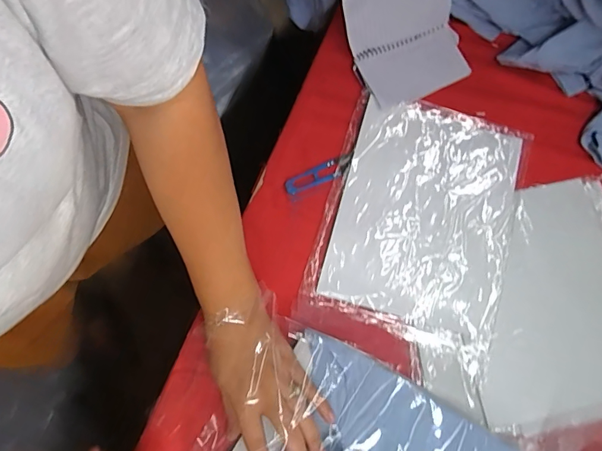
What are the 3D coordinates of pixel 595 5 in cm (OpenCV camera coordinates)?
(33.0, -24.6, 46.4)

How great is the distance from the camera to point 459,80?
0.54 m

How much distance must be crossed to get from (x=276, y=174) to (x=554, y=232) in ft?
1.14

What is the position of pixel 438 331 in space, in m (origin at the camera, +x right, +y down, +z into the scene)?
(0.159, 0.123, 0.481)

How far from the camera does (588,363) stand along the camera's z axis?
475mm

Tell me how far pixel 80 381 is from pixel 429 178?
40.96 inches

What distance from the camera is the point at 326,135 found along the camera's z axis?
53.2cm

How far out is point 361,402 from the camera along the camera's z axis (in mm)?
435

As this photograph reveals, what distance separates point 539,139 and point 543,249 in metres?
0.15

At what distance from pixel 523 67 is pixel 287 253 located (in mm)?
387

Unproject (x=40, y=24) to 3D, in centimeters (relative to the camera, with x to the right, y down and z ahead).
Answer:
(-12.8, -9.9, 20.4)

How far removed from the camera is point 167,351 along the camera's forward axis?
122.2cm

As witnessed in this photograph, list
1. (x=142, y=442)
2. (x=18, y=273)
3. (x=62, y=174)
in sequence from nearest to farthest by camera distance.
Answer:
(x=62, y=174) → (x=18, y=273) → (x=142, y=442)

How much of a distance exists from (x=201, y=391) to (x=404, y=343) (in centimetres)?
23.5

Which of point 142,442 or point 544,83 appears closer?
point 142,442

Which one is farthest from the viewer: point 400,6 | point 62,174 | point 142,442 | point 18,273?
point 400,6

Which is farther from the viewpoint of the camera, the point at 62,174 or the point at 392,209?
the point at 392,209

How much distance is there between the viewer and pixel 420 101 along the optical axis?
0.54 meters

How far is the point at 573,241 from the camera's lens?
1.656 feet

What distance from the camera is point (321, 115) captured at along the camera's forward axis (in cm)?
53.5

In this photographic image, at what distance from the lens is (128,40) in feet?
0.83

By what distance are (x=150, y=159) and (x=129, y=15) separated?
13.5 centimetres

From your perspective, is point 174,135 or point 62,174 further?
point 174,135
